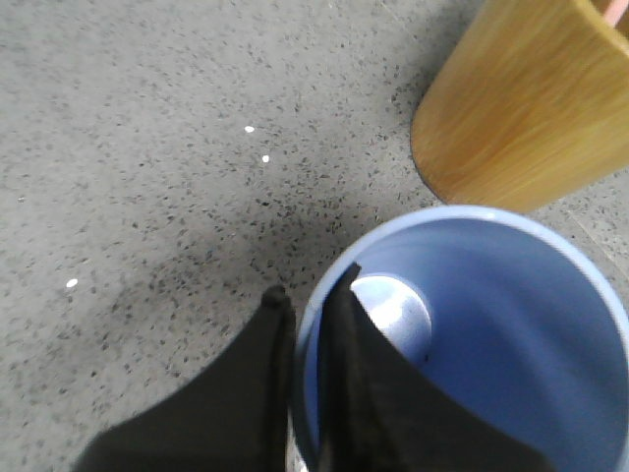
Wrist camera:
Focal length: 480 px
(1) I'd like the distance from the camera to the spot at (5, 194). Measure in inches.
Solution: 8.9 in
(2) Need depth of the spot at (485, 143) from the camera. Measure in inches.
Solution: 6.9 in
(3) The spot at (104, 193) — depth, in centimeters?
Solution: 22.9 cm
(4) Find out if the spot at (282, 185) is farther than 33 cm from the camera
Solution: nope
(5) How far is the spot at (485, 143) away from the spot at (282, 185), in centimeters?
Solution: 10.0 cm
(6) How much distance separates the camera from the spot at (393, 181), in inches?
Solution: 9.5 in
